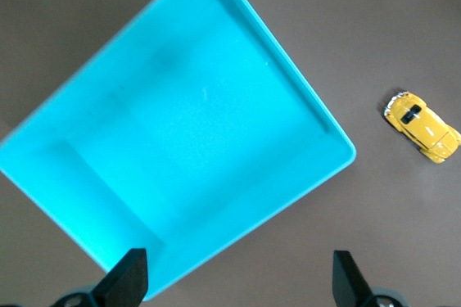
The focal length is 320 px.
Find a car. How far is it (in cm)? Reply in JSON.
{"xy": [425, 127], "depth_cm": 38.2}
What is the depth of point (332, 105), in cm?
41.3
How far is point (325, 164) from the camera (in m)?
0.355
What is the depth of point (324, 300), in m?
0.498
